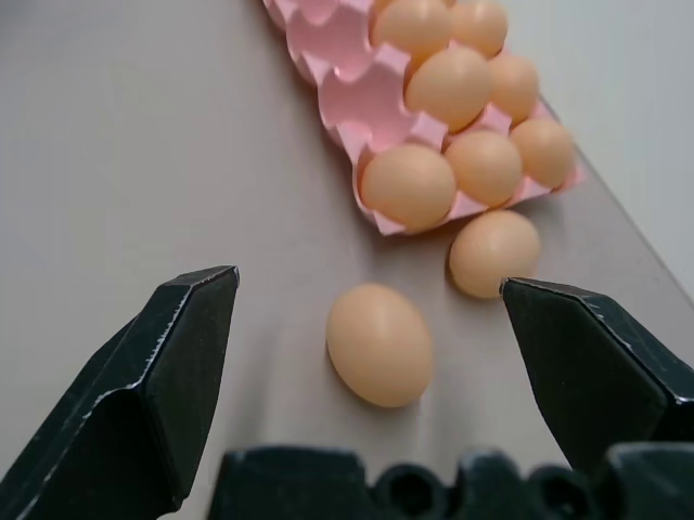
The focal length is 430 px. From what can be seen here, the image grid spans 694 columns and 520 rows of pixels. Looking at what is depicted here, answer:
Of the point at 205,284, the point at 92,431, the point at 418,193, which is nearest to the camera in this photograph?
the point at 92,431

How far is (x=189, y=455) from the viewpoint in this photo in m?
0.069

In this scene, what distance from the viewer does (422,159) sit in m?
0.194

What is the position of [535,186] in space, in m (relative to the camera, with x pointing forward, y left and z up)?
(0.215, -0.098, 0.037)

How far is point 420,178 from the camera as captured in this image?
190 mm

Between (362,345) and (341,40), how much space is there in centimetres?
17.6

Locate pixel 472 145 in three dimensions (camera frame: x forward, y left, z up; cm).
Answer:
(20.7, -6.3, 5.5)

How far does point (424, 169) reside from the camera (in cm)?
19.1

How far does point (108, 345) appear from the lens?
63 mm

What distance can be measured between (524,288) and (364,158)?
0.128m

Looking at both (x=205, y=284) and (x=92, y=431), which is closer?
(x=92, y=431)

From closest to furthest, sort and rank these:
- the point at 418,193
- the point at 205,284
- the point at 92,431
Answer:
the point at 92,431 < the point at 205,284 < the point at 418,193

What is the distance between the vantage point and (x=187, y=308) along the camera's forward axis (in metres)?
0.070

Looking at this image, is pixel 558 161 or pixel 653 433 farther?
pixel 558 161

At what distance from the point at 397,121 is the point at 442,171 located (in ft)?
0.148

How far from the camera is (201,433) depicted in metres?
0.074

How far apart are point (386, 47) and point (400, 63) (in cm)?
1.2

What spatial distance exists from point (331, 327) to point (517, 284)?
0.260 ft

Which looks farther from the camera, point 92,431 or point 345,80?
point 345,80

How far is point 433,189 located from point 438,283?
54 mm

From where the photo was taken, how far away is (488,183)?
0.199 m

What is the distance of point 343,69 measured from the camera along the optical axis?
9.08 inches

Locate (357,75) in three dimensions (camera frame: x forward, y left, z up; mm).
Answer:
(222, -8, 96)
